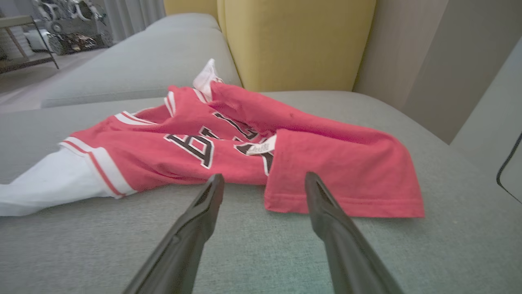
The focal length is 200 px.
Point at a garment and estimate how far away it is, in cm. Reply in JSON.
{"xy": [222, 130], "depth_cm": 25.4}
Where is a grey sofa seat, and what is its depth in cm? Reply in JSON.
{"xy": [76, 247], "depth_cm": 15.3}
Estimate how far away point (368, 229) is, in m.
0.177
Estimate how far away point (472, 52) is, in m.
0.408
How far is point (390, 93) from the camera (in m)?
0.492
